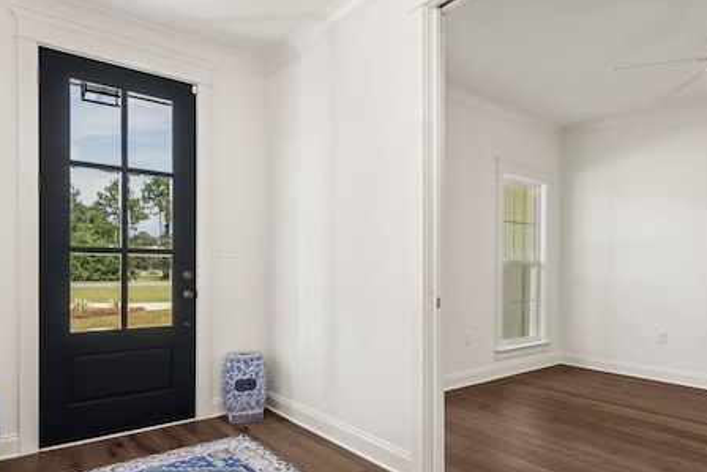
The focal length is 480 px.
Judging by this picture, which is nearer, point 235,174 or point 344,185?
point 344,185

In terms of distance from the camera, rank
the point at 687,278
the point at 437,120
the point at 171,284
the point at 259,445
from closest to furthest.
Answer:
1. the point at 437,120
2. the point at 259,445
3. the point at 171,284
4. the point at 687,278

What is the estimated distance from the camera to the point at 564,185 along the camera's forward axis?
5.56 metres

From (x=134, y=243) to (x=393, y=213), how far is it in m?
1.83

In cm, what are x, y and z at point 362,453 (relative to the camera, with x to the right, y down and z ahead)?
(6, 129, 277)

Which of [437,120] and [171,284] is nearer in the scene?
[437,120]

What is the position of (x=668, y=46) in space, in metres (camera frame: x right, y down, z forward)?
(2.35, -1.41, 3.44)

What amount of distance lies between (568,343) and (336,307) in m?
3.58

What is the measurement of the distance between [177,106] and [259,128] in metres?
0.62

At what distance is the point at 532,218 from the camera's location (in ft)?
17.7

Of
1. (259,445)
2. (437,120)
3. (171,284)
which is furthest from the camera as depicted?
(171,284)

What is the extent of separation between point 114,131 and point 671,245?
4995mm

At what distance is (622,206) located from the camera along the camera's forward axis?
16.4 feet

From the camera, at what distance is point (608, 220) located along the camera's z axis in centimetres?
512

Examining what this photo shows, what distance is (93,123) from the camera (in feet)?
10.7

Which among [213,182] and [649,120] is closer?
[213,182]

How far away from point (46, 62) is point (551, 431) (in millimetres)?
4040

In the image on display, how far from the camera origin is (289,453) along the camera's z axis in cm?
282

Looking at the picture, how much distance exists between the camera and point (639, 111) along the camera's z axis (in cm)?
483

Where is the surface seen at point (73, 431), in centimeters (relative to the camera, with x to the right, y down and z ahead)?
(-173, 122, 306)

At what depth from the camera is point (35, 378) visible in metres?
2.97

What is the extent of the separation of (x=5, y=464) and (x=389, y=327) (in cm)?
228

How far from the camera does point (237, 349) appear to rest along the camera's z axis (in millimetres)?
3715
